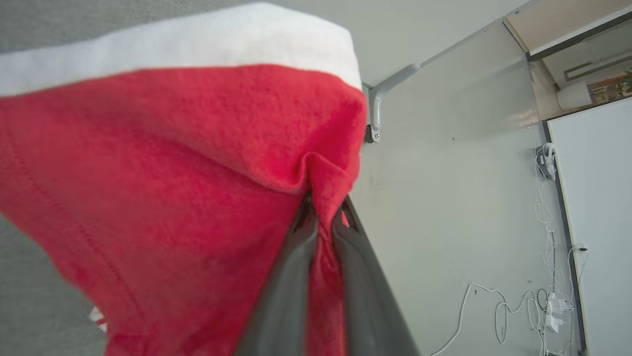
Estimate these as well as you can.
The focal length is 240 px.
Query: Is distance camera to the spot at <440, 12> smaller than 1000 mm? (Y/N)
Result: Y
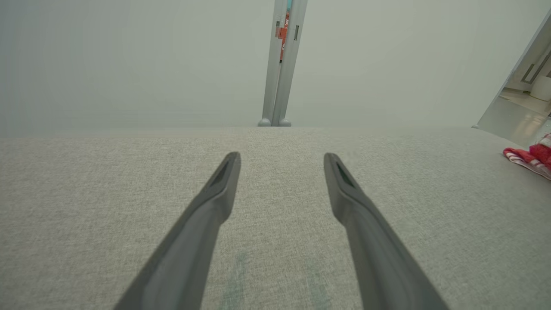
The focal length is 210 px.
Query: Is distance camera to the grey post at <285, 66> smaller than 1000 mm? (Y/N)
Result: Y
